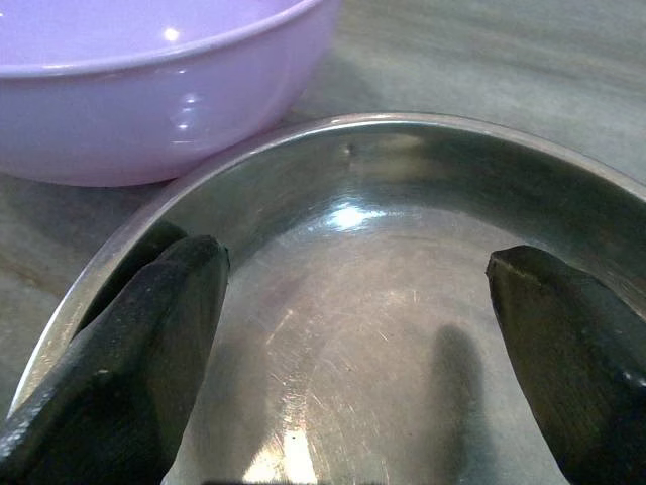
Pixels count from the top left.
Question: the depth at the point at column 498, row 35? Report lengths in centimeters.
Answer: ~21.8 centimeters

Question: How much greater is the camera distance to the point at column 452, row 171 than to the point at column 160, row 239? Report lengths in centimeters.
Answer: ~3.0 centimeters

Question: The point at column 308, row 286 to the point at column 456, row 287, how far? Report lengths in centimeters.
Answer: ~4.5 centimeters

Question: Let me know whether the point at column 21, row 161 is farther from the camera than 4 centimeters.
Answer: yes

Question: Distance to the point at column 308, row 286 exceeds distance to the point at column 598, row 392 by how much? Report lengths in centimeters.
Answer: ~6.1 centimeters

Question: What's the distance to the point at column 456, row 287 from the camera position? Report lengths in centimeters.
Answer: ~12.3 centimeters

